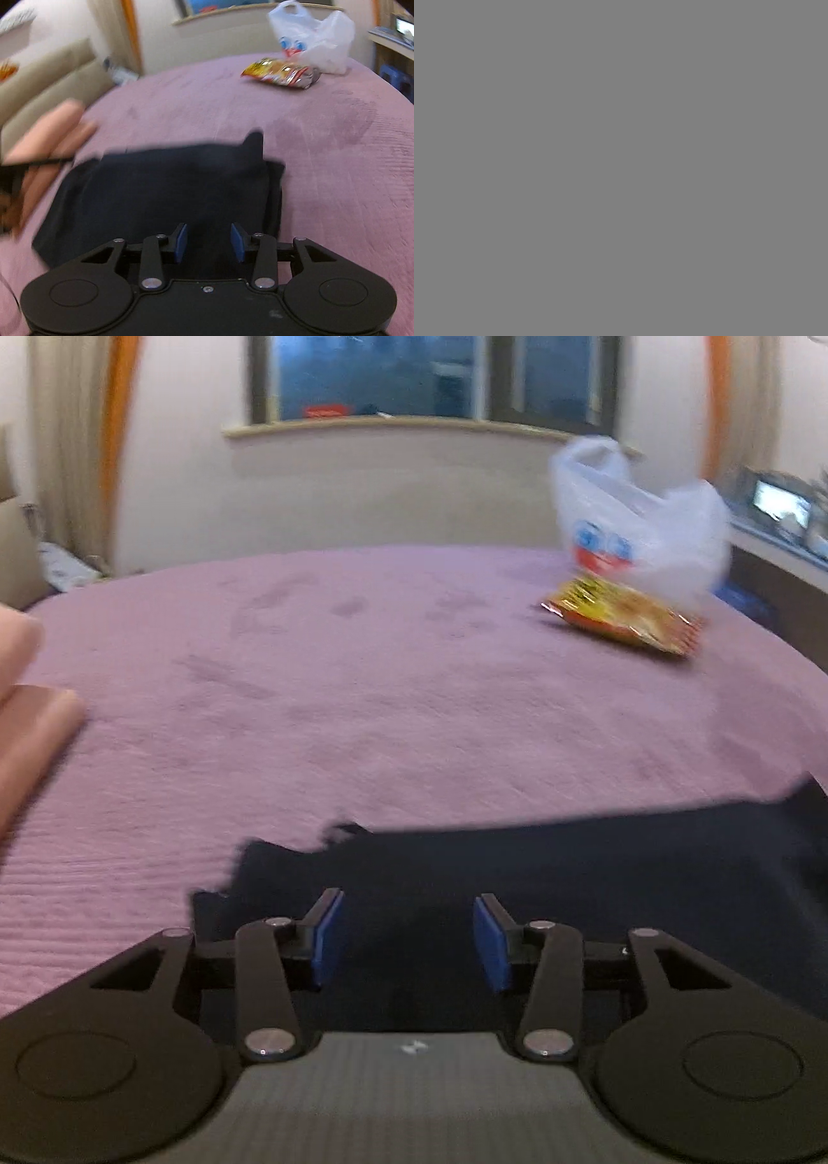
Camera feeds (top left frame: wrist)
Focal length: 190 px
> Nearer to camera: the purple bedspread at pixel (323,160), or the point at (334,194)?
point at (334,194)
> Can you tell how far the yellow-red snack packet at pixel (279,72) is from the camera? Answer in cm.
53.3
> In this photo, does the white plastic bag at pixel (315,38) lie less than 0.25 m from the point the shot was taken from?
no
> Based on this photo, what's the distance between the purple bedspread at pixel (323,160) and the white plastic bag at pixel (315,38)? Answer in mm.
716
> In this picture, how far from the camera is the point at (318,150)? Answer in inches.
13.1
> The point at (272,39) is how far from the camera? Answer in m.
1.384
